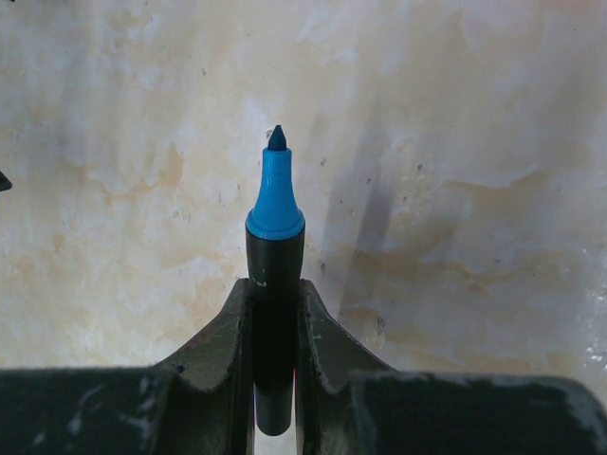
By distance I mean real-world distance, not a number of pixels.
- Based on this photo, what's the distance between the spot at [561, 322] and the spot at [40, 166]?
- ~0.278 meters
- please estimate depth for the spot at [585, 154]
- ~0.117 meters
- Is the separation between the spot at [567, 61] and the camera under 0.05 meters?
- No
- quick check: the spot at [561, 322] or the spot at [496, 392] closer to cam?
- The spot at [496, 392]
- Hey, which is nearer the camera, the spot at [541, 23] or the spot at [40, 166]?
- The spot at [541, 23]
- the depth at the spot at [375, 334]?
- ~0.155 meters
